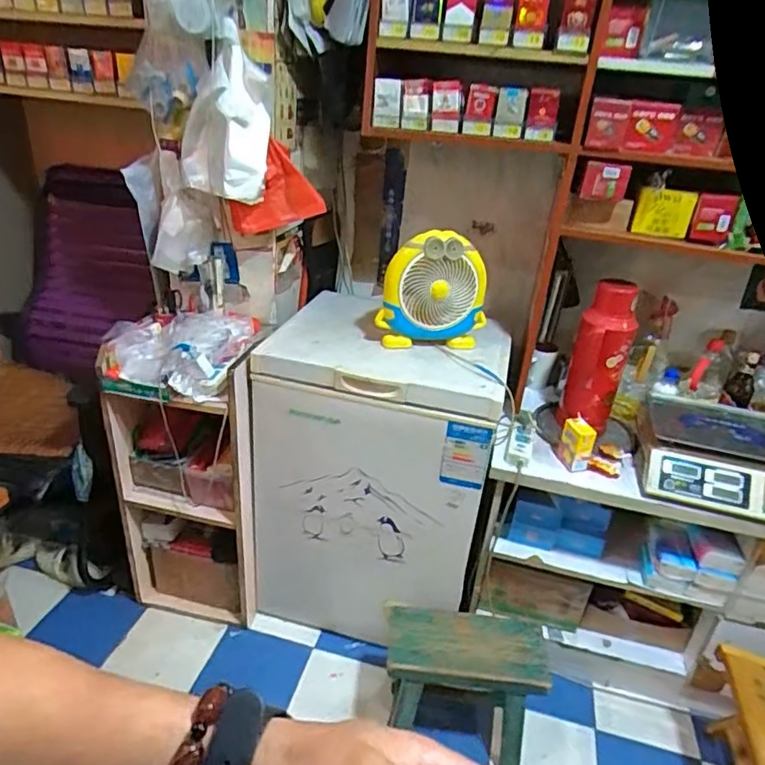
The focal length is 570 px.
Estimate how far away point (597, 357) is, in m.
1.324
